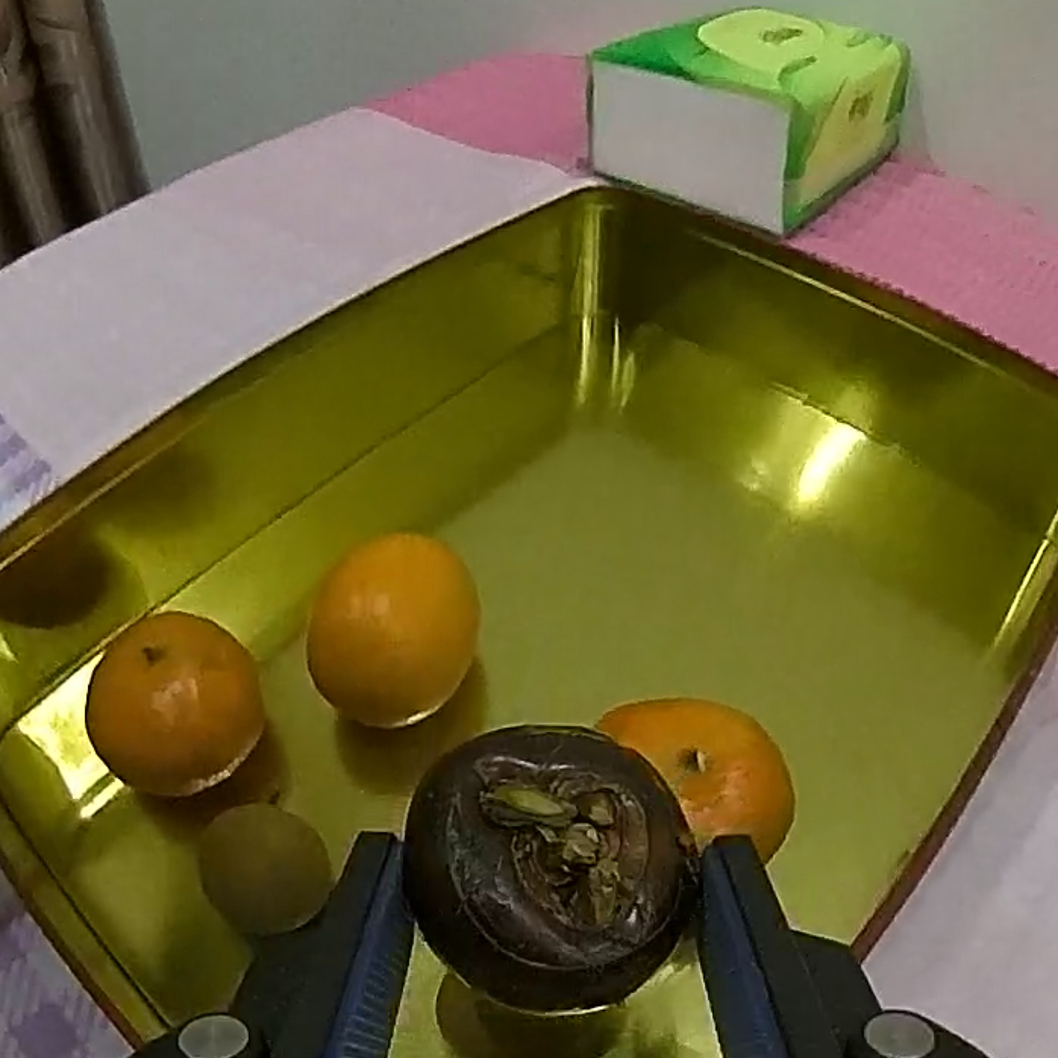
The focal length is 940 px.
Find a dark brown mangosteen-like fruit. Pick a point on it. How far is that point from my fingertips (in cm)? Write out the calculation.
Where the fingertips would meet: pixel (561, 885), depth ≈ 12.9 cm
Dark brown mangosteen-like fruit: pixel (550, 861), depth ≈ 10.7 cm
Forward = object depth − fingertip depth = 10.7 − 12.9 = -2.2 cm
Right of the fingertips ≈ -0.1 cm
Down from the fingertips ≈ -0.9 cm
Straight-line distance = √(forward² + right² + down²) = √((-2.2)² + (-0.1)² + (-0.9)²) = 2.4 cm
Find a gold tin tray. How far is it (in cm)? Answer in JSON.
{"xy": [710, 323], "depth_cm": 27.1}
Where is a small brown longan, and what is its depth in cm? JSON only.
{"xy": [262, 869], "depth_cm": 16.5}
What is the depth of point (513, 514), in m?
0.238
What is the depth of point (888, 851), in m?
0.179
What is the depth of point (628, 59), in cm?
32.0
